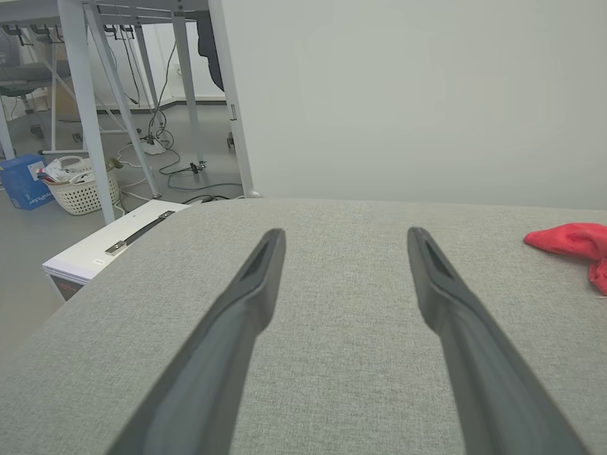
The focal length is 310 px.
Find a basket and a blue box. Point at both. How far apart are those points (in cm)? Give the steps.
Basket: pixel (76, 196), depth: about 116.2 cm
Blue box: pixel (26, 188), depth: about 121.2 cm
Offset across the image: about 27.0 cm
Depth offset = 121.2 - 116.2 = 5.0 cm
Total distance = sqrt(offset across the image^2 + depth offset^2) = sqrt(27.0^2 + 5.0^2) = 27.5 cm
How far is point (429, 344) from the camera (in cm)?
24.9
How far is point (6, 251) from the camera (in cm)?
102.2
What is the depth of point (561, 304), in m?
0.276
